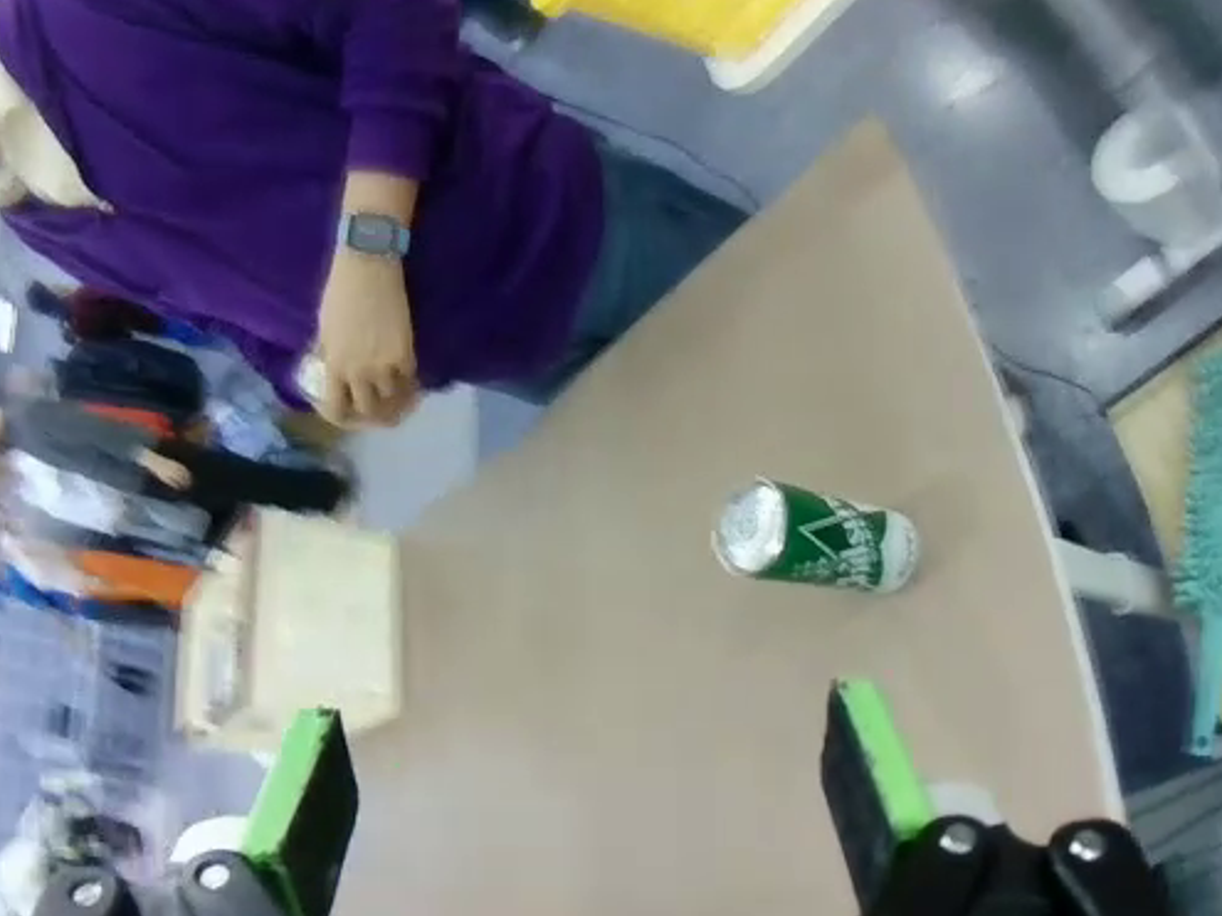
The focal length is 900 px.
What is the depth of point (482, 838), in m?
0.850
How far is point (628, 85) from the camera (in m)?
2.677
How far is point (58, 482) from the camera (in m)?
3.526
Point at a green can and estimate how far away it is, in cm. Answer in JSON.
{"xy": [778, 534], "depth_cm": 42.3}
